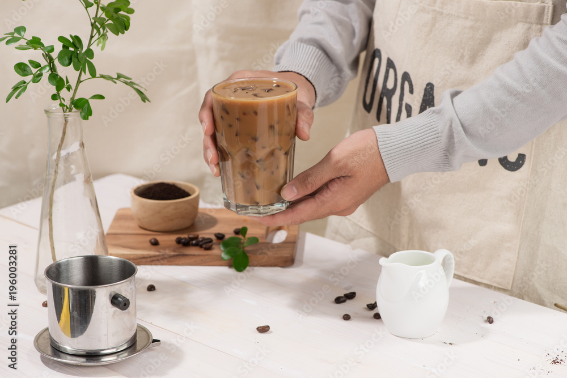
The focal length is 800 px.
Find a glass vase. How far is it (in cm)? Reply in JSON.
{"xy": [67, 196], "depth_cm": 83.6}
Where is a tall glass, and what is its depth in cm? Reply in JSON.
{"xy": [255, 142], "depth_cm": 78.0}
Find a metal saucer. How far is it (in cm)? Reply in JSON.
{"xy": [94, 359], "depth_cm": 72.6}
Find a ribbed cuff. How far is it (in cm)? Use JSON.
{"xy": [412, 146], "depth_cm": 83.0}
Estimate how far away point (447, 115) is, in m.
0.81
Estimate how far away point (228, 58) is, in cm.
130.6
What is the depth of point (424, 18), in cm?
93.6
